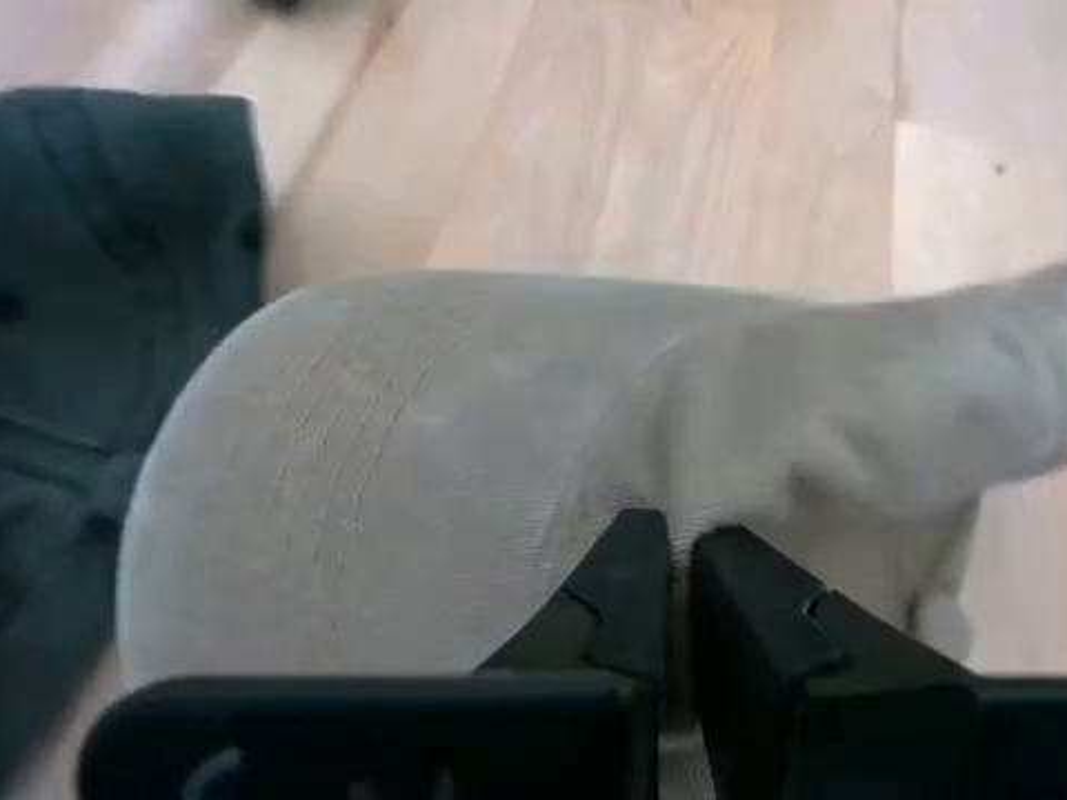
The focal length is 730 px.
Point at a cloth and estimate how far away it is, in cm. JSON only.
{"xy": [74, 203], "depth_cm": 17.2}
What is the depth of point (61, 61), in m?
0.247
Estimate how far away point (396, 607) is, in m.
0.120
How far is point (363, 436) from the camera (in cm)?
13.2
